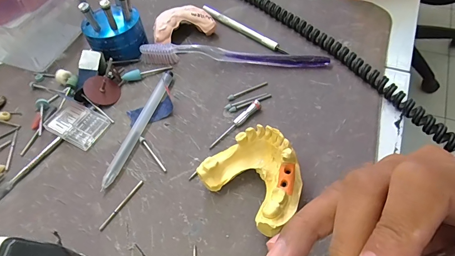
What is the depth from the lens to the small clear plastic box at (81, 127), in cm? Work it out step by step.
Edge pixels: (55, 111), (100, 136)
Physical size parallel to the image plane: about 4.5 cm
Apparent size = sqrt((100 - 55)^2 + (136 - 111)^2) = 51 px
Focal length: about 310 px
Distance = focal length * physical size / apparent size = 310 * 4.5 / 51 = 27.4 cm
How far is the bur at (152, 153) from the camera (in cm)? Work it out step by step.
Edge pixels: (140, 137), (165, 172)
Physical size parallel to the image plane: about 3.6 cm
Apparent size = sqrt((165 - 140)^2 + (172 - 137)^2) = 43 px
Distance = focal length * physical size / apparent size = 310 * 3.6 / 43 = 26.0 cm
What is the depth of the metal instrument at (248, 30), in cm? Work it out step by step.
Edge pixels: (202, 8), (287, 53)
Physical size parallel to the image plane: about 10.7 cm
Apparent size = sqrt((287 - 202)^2 + (53 - 8)^2) = 96 px
Distance = focal length * physical size / apparent size = 310 * 10.7 / 96 = 34.6 cm
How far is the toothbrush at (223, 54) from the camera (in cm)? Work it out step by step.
Edge pixels: (141, 53), (329, 58)
Physical size parallel to the image plane: about 18.8 cm
Apparent size = sqrt((329 - 141)^2 + (58 - 53)^2) = 188 px
Distance = focal length * physical size / apparent size = 310 * 18.8 / 188 = 31.0 cm
